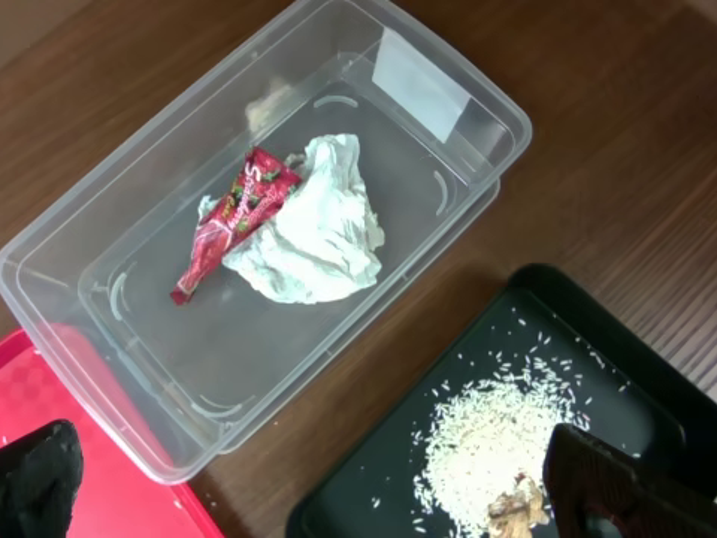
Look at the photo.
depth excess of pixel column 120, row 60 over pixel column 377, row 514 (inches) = 3.4
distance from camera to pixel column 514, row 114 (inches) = 12.7
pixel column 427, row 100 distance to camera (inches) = 14.9
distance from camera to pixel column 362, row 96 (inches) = 17.2
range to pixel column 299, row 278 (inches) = 14.4
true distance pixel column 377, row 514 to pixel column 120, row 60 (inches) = 18.0
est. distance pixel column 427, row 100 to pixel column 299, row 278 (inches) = 6.6
